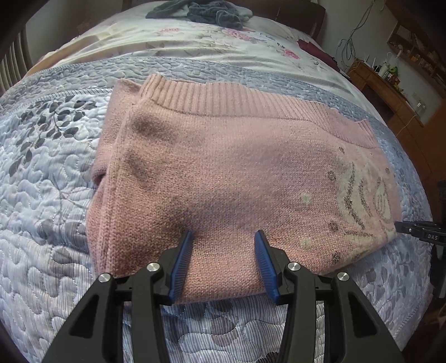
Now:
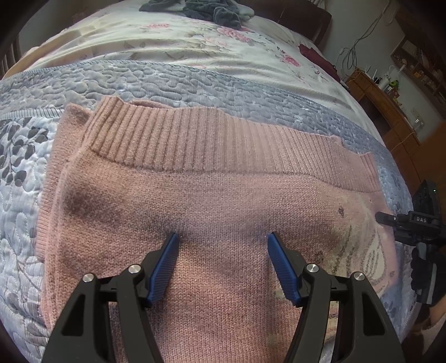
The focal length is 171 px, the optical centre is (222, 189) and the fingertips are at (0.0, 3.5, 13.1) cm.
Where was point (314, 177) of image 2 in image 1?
[315, 124]
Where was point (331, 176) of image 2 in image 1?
[330, 128]
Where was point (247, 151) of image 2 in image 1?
[263, 106]
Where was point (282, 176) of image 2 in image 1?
[291, 120]
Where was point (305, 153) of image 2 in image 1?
[306, 111]
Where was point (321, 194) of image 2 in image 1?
[322, 133]
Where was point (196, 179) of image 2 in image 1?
[230, 120]
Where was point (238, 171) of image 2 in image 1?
[260, 116]
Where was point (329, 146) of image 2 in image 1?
[326, 109]
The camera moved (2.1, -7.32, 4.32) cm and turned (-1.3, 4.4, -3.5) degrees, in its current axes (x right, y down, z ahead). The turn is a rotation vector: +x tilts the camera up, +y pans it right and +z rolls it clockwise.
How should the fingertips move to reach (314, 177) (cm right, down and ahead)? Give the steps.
Same point in image 1: (315, 124)
Lens distortion: too large to triangulate
Estimated depth ≈ 15.8 cm
Right of the camera ≈ 9.5 cm
Down from the camera ≈ -1.3 cm
Offset = (right, down, depth) − fingertips = (9.5, -1.3, 15.8) − (0.0, 3.5, 13.1) = (9.5, -4.8, 2.7) cm
Is that point where the fingertips would close? no
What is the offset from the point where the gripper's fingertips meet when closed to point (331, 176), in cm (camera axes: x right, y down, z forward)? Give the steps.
Same point in image 1: (330, 128)
Lens distortion: too large to triangulate
Estimated depth ≈ 17.9 cm
Right of the camera ≈ 13.3 cm
Down from the camera ≈ -1.6 cm
Offset = (right, down, depth) − fingertips = (13.3, -1.6, 17.9) − (0.0, 3.5, 13.1) = (13.3, -5.1, 4.8) cm
Is that point where the fingertips would close? no
